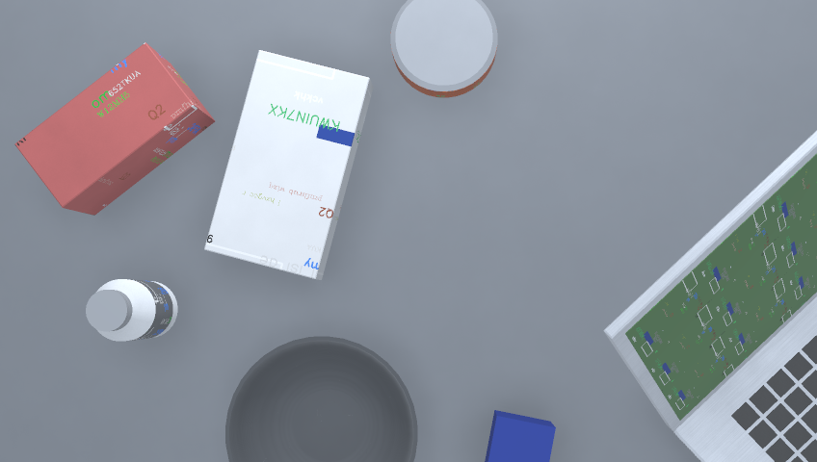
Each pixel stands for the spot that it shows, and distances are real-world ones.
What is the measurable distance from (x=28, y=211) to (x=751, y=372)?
598 mm

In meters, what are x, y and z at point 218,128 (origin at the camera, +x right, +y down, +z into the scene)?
(-0.157, -0.085, 0.897)

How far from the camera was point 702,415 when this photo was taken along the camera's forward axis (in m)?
0.854

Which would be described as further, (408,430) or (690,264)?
(408,430)

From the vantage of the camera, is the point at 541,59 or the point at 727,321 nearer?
the point at 727,321

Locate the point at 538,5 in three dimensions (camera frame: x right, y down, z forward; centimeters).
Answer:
(10.6, -18.5, 89.3)

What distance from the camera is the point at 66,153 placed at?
0.824 metres

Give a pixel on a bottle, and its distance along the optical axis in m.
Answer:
(132, 310), 0.793 m

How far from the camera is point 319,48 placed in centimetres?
89.8

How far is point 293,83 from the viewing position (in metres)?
0.856

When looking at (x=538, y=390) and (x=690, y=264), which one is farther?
(x=538, y=390)

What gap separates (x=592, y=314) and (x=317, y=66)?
0.294 metres

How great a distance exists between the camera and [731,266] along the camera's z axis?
0.720 m

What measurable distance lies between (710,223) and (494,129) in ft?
0.621

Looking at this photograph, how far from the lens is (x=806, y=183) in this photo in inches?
27.89

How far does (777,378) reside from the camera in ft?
2.796

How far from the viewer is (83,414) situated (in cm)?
88.6

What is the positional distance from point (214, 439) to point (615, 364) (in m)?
0.328
